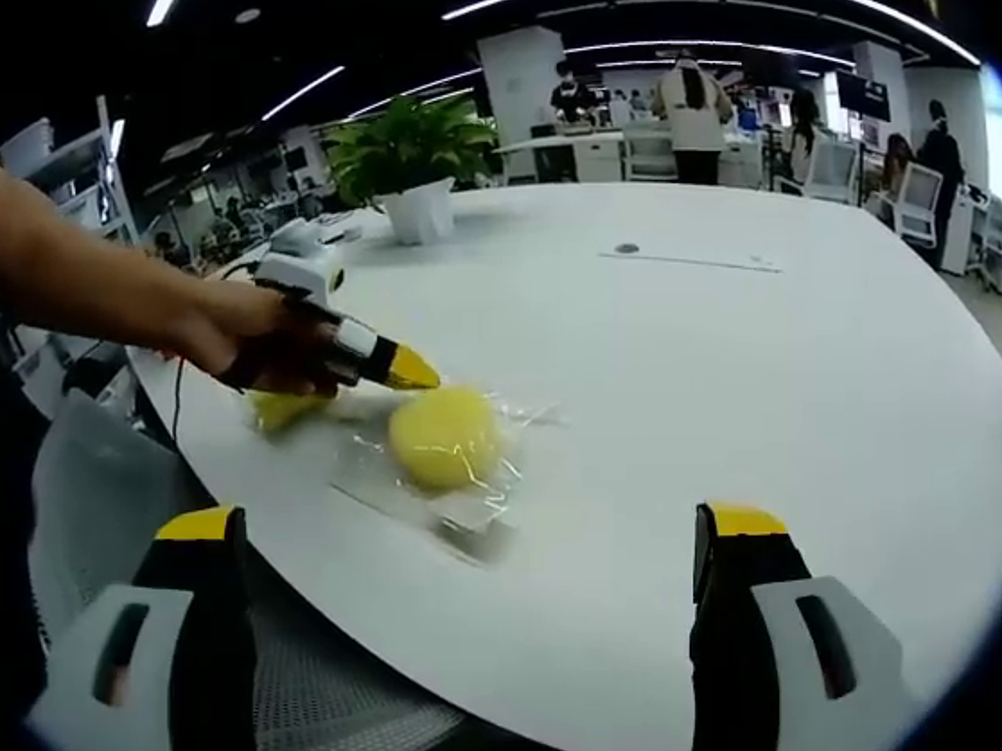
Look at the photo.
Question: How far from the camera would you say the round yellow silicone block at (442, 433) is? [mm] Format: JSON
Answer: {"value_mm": 254}

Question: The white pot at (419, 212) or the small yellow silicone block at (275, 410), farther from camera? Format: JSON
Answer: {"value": "white pot"}

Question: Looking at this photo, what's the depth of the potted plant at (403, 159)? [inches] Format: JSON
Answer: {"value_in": 27.0}

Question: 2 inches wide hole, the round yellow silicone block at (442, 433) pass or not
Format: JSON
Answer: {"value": false}

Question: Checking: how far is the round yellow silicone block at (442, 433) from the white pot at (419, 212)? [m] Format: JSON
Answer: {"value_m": 0.621}

